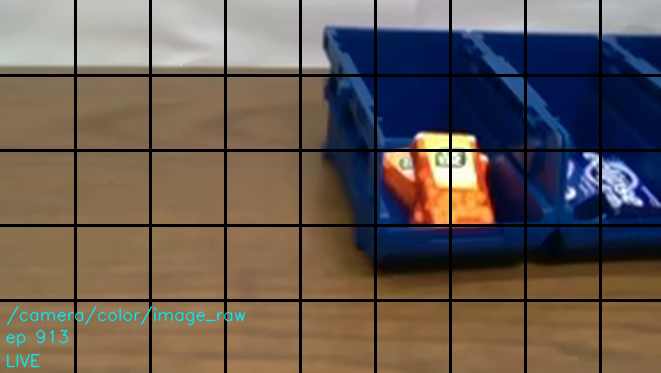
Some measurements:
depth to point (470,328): 37.1 centimeters.
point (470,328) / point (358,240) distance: 7.9 centimeters.
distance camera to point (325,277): 39.7 centimeters.
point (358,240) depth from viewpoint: 41.2 centimeters.
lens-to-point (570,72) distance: 52.4 centimeters.
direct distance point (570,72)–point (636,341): 22.0 centimeters.
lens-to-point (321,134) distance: 53.5 centimeters.
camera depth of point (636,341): 37.2 centimeters.
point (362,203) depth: 40.3 centimeters.
